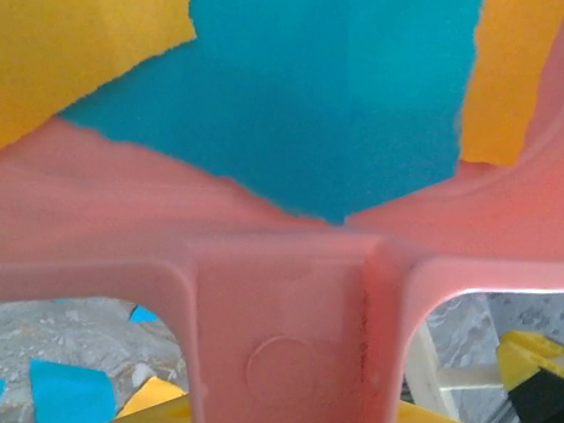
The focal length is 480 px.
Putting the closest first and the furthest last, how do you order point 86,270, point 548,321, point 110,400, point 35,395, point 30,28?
point 86,270 < point 30,28 < point 35,395 < point 110,400 < point 548,321

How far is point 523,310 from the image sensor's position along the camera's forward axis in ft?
2.62

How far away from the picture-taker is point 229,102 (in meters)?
0.08

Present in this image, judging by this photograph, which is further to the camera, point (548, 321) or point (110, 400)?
point (548, 321)

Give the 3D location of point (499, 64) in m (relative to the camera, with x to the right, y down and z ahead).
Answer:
(0.038, -0.025, 0.084)

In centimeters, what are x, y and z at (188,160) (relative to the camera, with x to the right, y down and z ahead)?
(-1.6, -0.9, 8.4)

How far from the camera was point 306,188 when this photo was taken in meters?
0.08

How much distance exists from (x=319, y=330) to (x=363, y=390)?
10mm

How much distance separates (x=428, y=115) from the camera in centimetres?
8.5

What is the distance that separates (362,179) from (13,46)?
0.06 m

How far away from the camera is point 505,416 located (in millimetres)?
721

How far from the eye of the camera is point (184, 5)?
0.259 feet

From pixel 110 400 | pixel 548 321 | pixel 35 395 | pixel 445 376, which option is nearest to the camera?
pixel 35 395

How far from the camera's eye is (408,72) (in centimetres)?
8.4

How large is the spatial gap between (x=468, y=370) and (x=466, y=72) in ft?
1.37

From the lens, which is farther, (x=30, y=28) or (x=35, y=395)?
(x=35, y=395)

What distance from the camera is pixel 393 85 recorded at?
0.275ft

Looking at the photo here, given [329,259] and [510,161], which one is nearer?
[329,259]

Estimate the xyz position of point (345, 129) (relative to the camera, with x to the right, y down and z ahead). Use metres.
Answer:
(0.011, -0.014, 0.084)

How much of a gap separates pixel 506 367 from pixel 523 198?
14.66 inches

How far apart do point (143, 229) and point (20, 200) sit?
0.02 metres

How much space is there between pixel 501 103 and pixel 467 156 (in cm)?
1.1

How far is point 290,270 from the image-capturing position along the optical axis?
60mm
